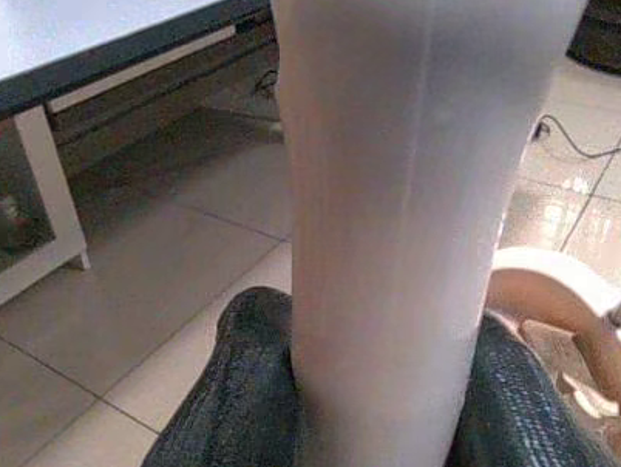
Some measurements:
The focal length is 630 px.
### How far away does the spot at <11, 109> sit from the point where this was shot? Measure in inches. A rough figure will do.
Around 14 inches.

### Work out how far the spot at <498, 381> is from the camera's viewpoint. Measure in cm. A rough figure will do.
It's roughly 7 centimeters from the lens.

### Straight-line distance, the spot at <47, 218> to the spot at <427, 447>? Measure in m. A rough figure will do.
approx 1.23 meters

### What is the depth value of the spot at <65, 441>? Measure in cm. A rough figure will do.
About 92 centimeters.

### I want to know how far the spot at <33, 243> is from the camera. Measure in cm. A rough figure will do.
It's roughly 119 centimeters from the lens.

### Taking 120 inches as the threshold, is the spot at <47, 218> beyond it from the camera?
No

